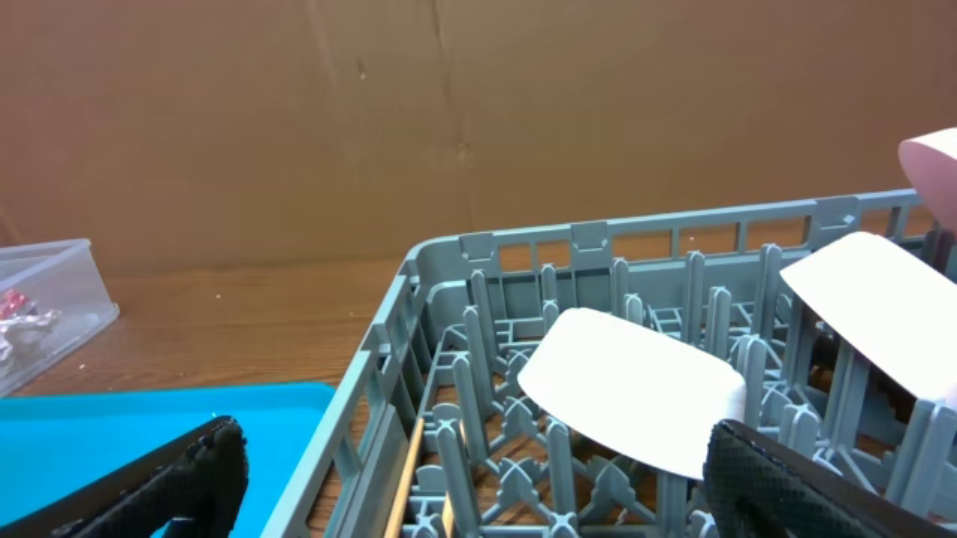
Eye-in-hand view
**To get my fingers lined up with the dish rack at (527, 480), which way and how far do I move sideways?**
right by 2.9 centimetres

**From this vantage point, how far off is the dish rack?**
26.9 centimetres

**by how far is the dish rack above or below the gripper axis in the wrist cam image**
down by 14.9 centimetres

